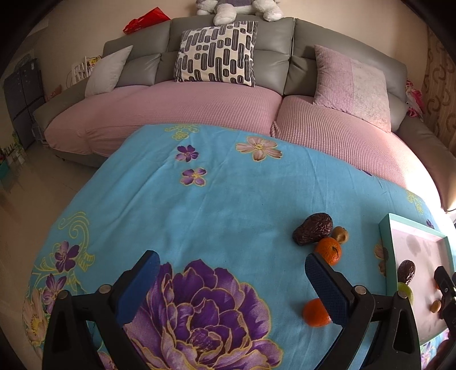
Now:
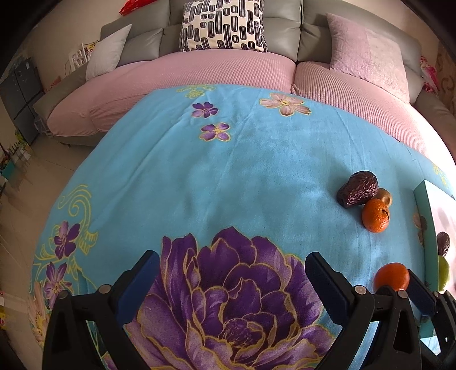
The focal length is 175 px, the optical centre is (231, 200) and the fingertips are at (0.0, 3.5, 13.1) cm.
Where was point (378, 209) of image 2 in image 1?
[328, 247]
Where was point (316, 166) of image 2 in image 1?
[276, 209]
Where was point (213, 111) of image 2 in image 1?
[194, 155]
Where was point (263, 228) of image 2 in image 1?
[224, 262]
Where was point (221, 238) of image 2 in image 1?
[191, 267]
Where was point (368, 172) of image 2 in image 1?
[323, 214]
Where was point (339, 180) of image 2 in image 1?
[297, 221]
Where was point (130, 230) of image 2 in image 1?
[121, 256]
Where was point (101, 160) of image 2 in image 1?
[98, 193]
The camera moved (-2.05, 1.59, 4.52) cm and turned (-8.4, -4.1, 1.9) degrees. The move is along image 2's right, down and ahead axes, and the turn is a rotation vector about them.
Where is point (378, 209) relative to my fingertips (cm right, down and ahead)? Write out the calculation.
Same point in image 1: (328, 247)
Lens distortion: too large to triangulate
Depth ≈ 13.0 cm
Right of the camera ≈ 14.8 cm
Down from the camera ≈ 0.8 cm
Offset = (right, down, depth) − fingertips = (14.8, 0.8, 13.0) − (0.0, 3.5, 13.1) = (14.8, -2.7, -0.1) cm
If I closed now, would that point be between the fingertips? no
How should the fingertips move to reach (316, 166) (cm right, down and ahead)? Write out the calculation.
Same point in image 1: (276, 209)
Lens distortion: too large to triangulate
Depth ≈ 18.6 cm
Right of the camera ≈ 10.1 cm
Down from the camera ≈ -4.0 cm
Offset = (right, down, depth) − fingertips = (10.1, -4.0, 18.6) − (0.0, 3.5, 13.1) = (10.1, -7.5, 5.5) cm
If I closed now, would that point be between the fingertips? no
